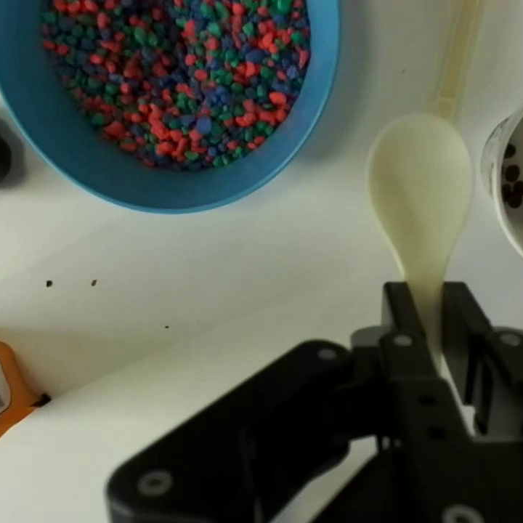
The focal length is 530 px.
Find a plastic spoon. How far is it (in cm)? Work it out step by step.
Position in the image: (420, 175)
Edges: (368, 181), (474, 184)
Apparent span = sqrt((474 - 368)**2 + (184 - 181)**2) = 106 px
True span ~ 3.7 cm
Distance = focal length * true span / apparent span = 530 * 3.7 / 106 = 18.5 cm
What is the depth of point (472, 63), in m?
0.303
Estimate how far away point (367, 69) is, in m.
0.309
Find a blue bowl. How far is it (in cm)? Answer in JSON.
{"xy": [107, 171], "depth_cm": 28.7}
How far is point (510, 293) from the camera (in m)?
0.331
